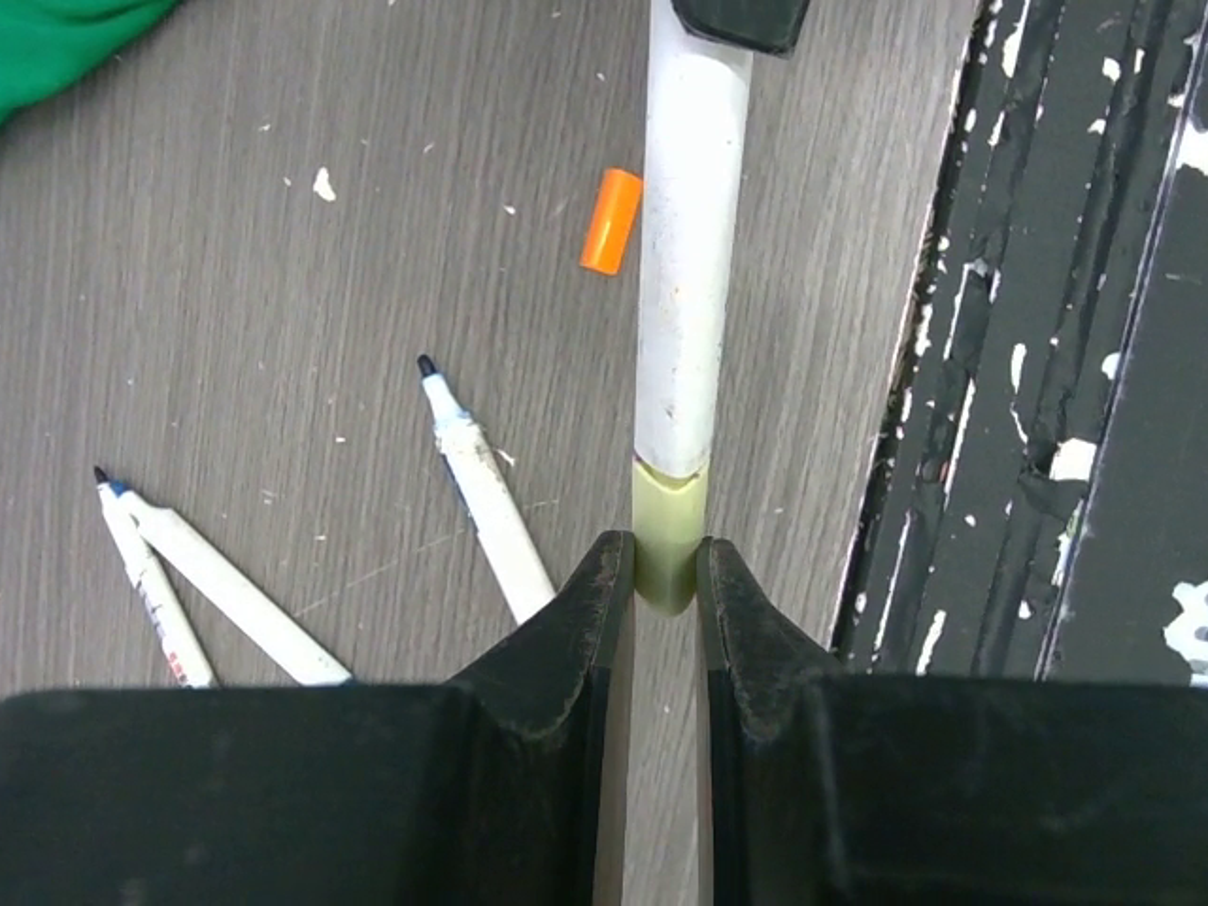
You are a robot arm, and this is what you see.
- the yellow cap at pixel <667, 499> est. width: 1 centimeter
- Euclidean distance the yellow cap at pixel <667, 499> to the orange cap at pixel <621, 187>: 14 centimeters
